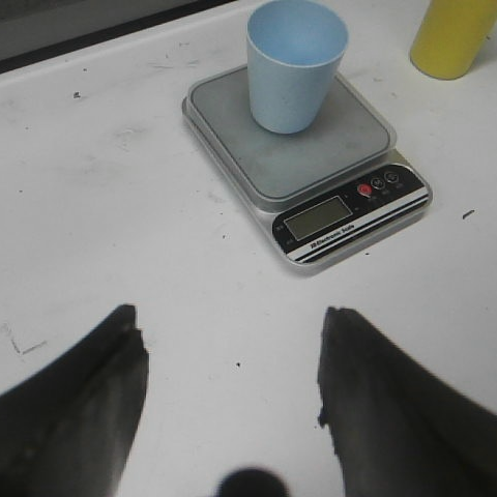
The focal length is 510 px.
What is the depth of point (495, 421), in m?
0.074
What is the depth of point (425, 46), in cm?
51.5
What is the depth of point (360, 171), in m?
0.429
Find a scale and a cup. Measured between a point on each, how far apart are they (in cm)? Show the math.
Scale: at (329, 188), depth ≈ 42.0 cm
Cup: at (297, 38), depth ≈ 41.0 cm
Offset in the image plane ≈ 12.3 cm
Depth offset = 42.0 − 41.0 = 1.0 cm
Distance = √(offset in the image plane² + depth offset²) = √(12.3² + 1.0²) = 12.3 cm
